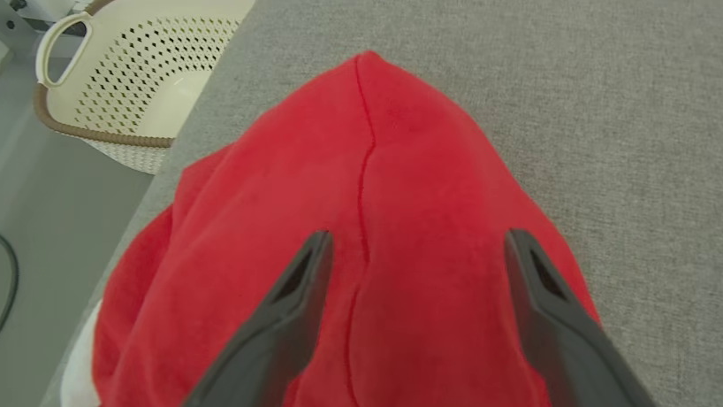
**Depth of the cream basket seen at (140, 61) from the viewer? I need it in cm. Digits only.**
58.7

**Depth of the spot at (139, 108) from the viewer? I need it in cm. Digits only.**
61.9

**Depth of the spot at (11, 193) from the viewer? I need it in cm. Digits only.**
66.3

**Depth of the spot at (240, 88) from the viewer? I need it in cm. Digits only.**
23.4

